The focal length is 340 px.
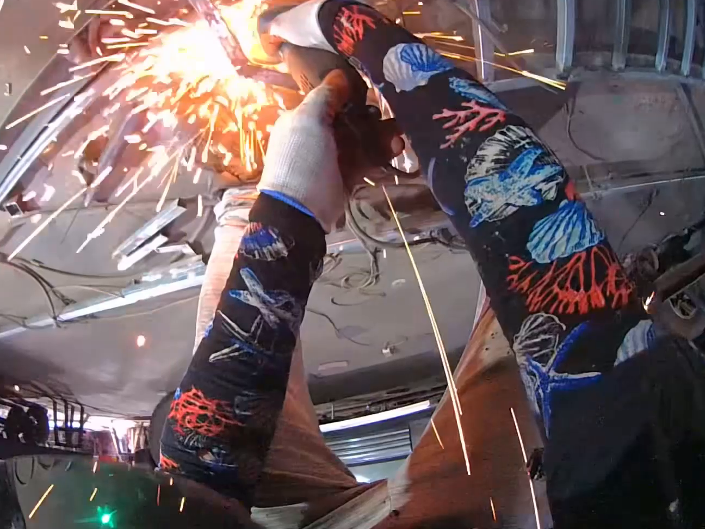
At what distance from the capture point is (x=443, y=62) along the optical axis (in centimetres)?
21.2

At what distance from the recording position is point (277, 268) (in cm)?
24.2

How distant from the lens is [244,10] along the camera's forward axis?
0.366 m

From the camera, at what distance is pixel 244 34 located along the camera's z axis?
0.383 metres
